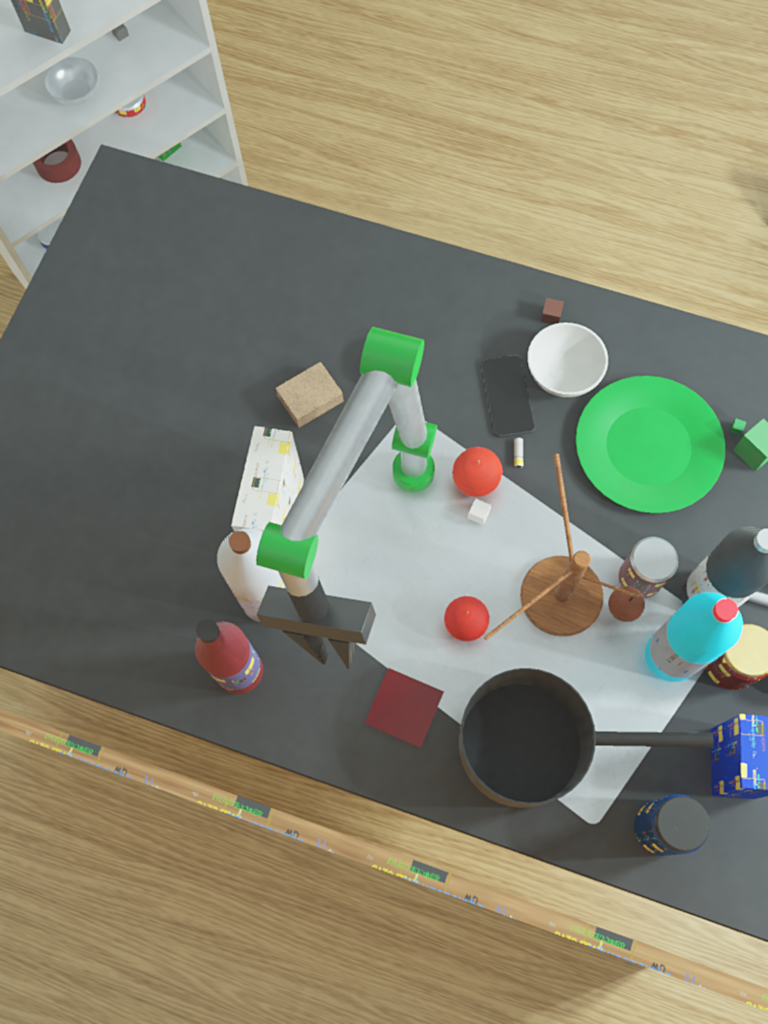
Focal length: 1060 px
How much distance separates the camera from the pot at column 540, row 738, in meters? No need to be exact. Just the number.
1.7
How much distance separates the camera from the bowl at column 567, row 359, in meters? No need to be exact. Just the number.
1.9
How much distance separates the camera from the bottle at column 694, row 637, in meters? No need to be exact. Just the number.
1.5
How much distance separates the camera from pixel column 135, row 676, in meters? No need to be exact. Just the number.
1.7
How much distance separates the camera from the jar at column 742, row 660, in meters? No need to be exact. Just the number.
1.6
